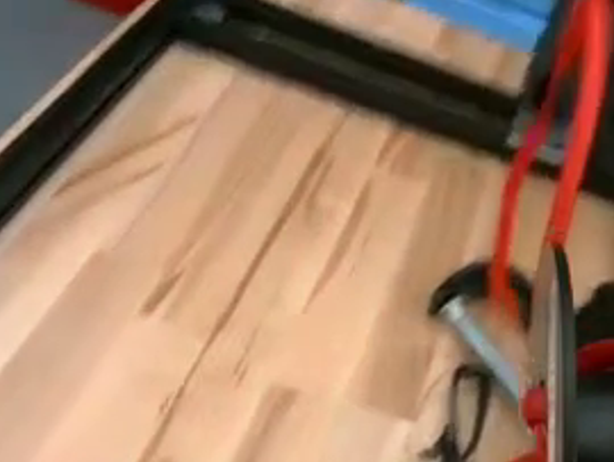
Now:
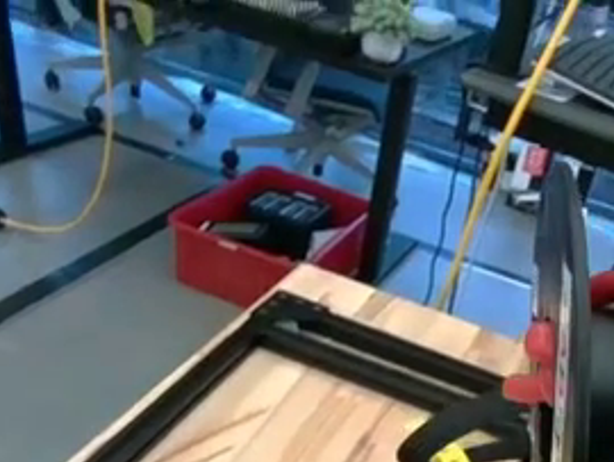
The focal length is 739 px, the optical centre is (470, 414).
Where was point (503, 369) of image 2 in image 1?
[476, 75]
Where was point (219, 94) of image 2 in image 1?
out of view
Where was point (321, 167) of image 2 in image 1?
out of view
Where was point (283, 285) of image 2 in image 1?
out of view
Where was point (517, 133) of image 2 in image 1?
out of view
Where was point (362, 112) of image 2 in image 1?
out of view
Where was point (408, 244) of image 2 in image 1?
out of view
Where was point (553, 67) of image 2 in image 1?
out of view
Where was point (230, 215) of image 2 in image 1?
out of view
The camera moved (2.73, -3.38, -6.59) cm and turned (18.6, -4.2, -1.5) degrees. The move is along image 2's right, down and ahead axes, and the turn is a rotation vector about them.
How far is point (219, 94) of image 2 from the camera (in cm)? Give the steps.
Same point in image 1: out of view, so can't triangulate
Estimated depth ≈ 342.5 cm
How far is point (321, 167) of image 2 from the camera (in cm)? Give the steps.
Same point in image 1: out of view, so can't triangulate
Estimated depth ≈ 292.4 cm
